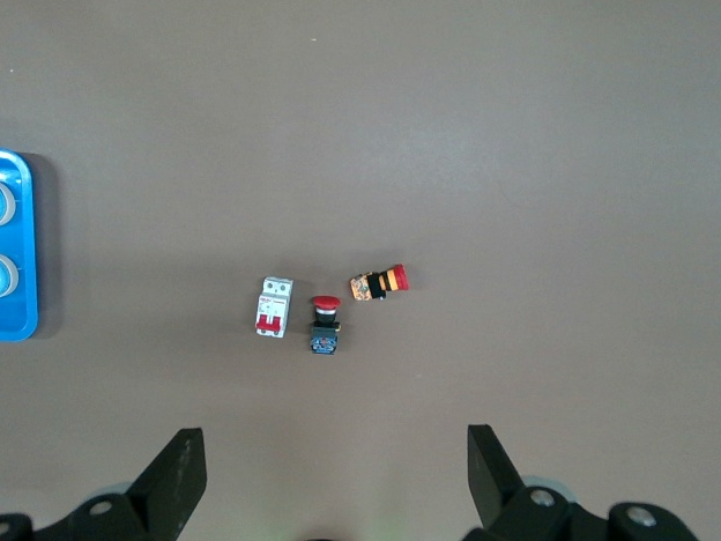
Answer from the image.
The spot at pixel column 242, row 267 is at a depth of 0.64m.
The spot at pixel column 682, row 288 sits 0.65m from the camera.
The picture puts the spot at pixel column 35, row 179 at a depth of 0.62m.
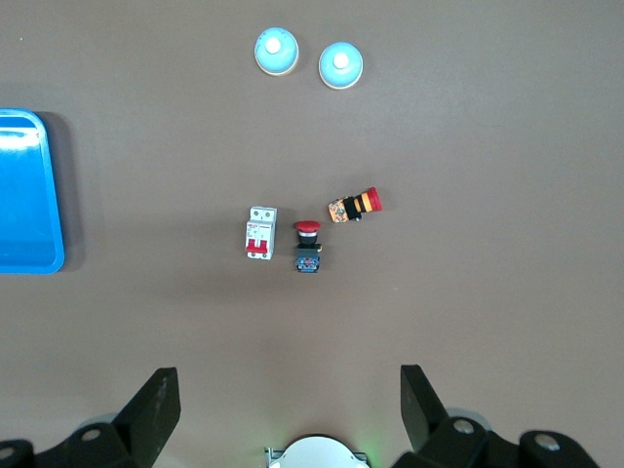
The spot at pixel column 570, row 412 is at a depth of 0.65m.
The spot at pixel column 455, row 435 sits 0.10m from the camera.
The picture puts the spot at pixel column 240, row 45 at a depth of 0.56m.
